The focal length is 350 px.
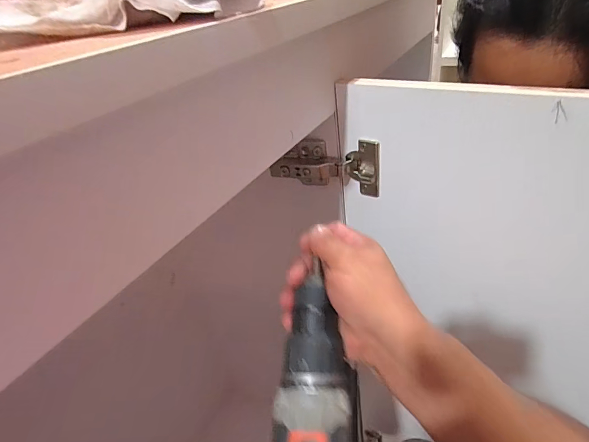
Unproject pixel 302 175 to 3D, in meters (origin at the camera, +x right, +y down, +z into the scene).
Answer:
(0.010, -0.048, 0.369)

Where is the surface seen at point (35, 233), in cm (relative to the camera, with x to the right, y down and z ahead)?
(-11.4, 0.5, 16.9)

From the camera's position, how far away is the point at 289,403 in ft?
0.815

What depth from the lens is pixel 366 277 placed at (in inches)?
10.02

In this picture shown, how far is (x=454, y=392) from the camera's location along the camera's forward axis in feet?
0.765

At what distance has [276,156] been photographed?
0.275m

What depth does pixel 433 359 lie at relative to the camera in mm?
236

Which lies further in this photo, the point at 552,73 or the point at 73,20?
the point at 552,73

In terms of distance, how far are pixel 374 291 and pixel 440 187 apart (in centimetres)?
30.9

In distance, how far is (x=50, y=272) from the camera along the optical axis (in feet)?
0.690

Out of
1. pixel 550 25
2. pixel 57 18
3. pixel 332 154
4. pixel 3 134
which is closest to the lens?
pixel 3 134

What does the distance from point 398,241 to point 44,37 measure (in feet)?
1.617

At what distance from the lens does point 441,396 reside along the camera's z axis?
0.237 meters

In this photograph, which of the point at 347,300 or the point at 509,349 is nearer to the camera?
the point at 347,300

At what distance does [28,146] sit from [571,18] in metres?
0.344

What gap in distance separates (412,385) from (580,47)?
28.6cm

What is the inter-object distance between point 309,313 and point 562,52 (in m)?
0.288

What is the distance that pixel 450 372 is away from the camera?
0.766ft

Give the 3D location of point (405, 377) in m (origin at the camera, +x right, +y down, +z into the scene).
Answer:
(0.082, 0.114, 0.249)

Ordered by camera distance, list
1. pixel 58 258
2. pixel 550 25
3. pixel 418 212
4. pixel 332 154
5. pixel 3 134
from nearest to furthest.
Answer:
pixel 3 134 < pixel 58 258 < pixel 550 25 < pixel 332 154 < pixel 418 212

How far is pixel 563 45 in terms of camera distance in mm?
255

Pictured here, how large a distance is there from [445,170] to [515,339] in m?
0.239

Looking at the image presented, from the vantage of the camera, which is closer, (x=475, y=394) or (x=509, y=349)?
(x=475, y=394)
